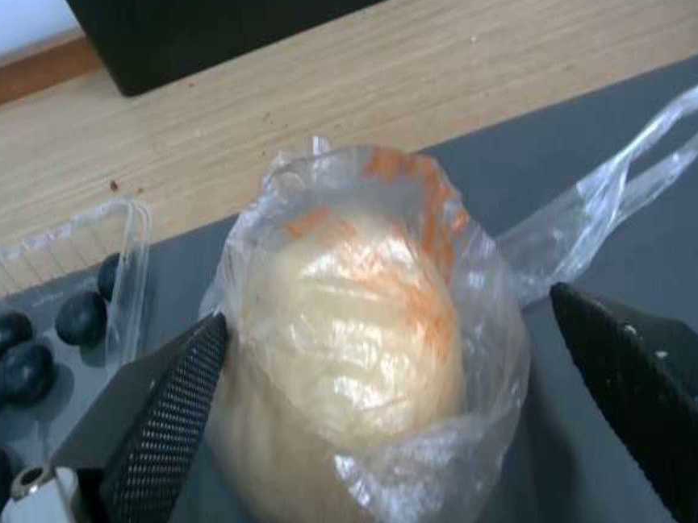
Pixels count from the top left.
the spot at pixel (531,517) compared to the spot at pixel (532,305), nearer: The spot at pixel (531,517).
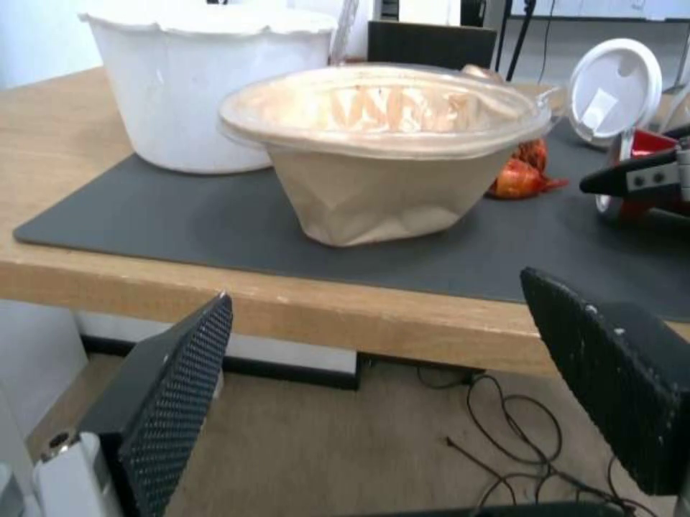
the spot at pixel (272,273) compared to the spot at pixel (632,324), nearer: The spot at pixel (632,324).
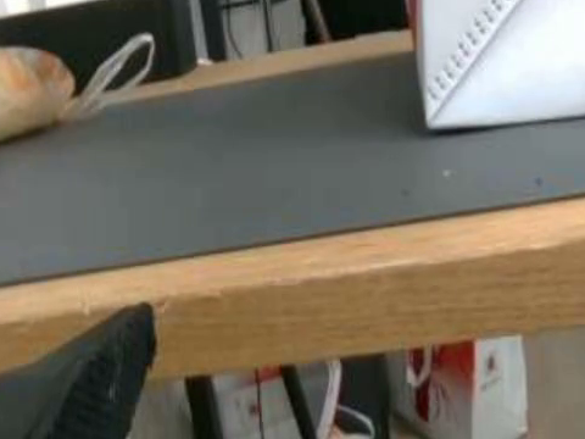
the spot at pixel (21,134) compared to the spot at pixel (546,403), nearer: The spot at pixel (21,134).
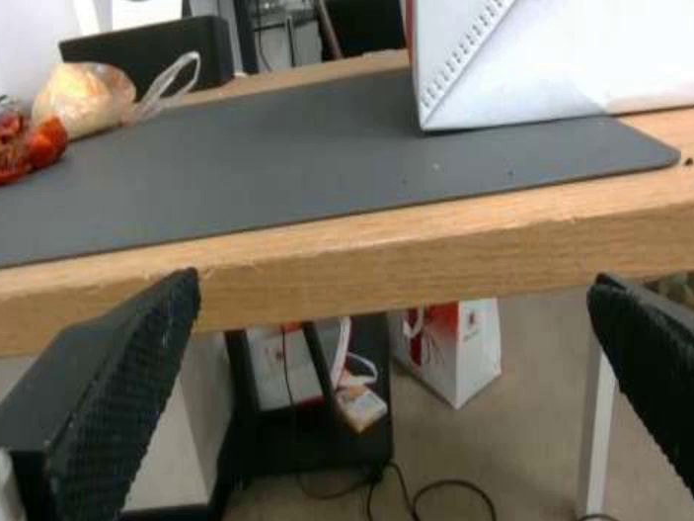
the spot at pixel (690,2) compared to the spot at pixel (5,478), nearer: The spot at pixel (5,478).
